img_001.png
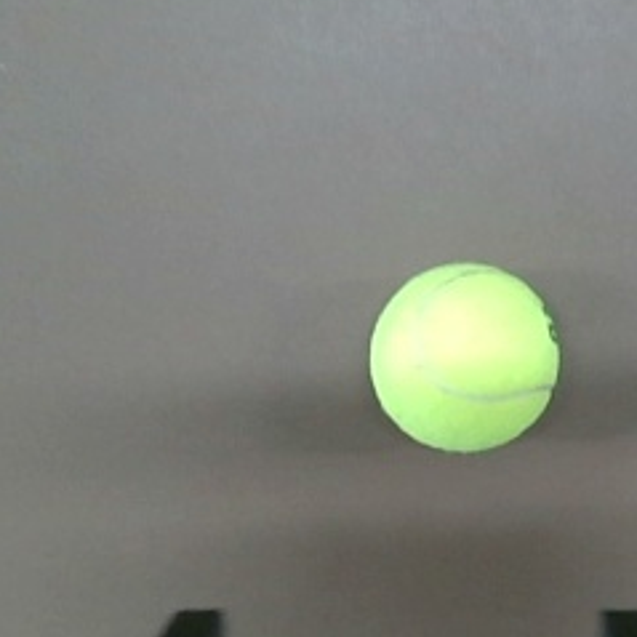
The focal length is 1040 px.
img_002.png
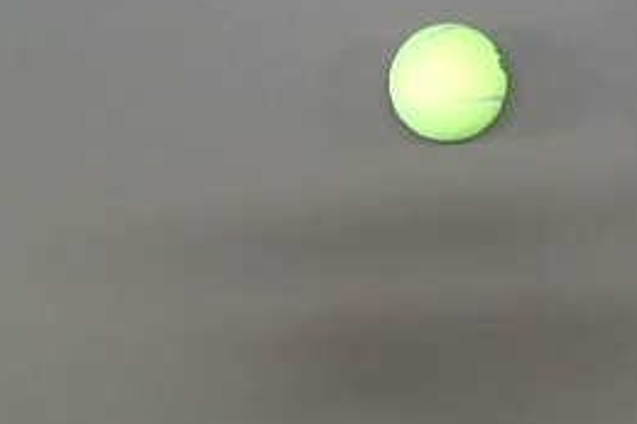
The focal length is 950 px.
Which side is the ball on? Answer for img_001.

Right

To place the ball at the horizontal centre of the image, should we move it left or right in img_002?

Left

